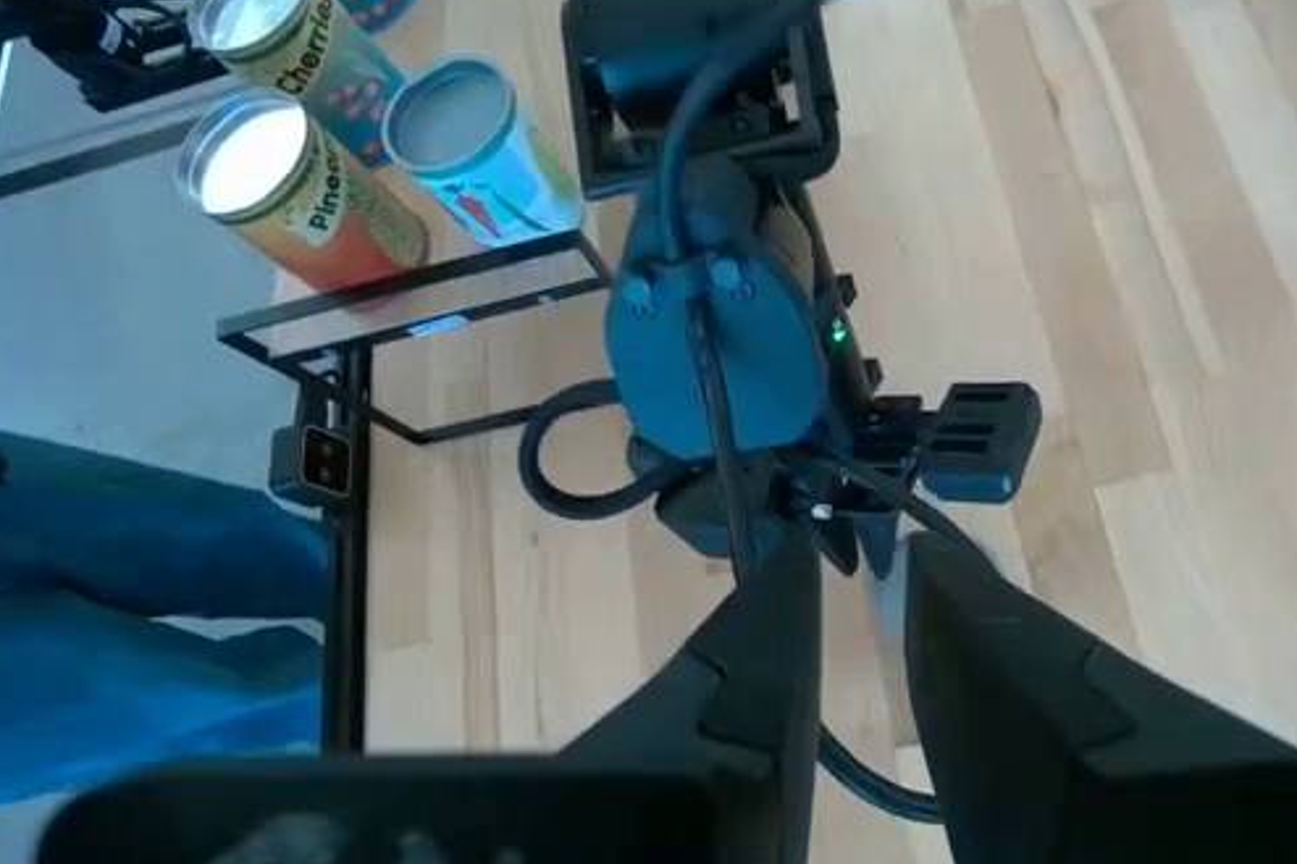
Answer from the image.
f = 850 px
Q1. How wide is the orange can at pixel (271, 177) where the fingers would close on it?
A1. around 6.2 centimeters

